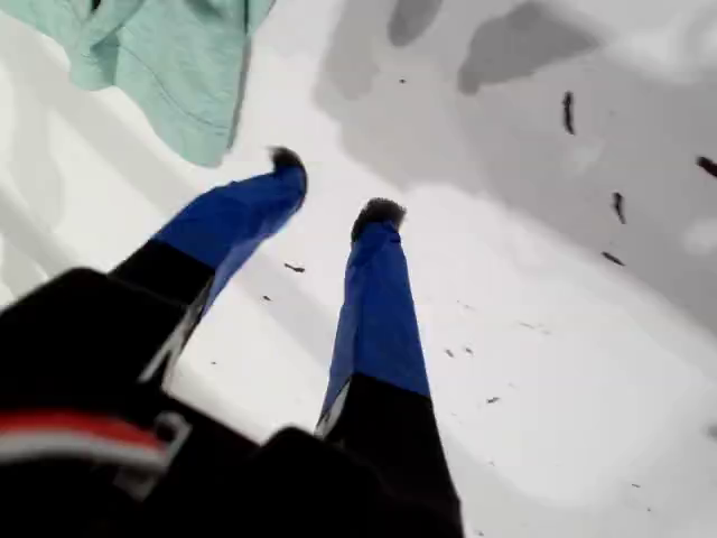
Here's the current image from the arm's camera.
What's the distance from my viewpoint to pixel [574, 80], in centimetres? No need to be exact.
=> 16 cm
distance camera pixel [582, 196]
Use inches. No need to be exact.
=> 7 in
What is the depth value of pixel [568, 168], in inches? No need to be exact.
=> 7 in
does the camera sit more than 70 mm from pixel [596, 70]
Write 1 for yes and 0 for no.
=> 1
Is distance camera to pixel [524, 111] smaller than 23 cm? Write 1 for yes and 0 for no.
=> 1
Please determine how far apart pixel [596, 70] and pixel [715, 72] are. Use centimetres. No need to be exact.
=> 3 cm
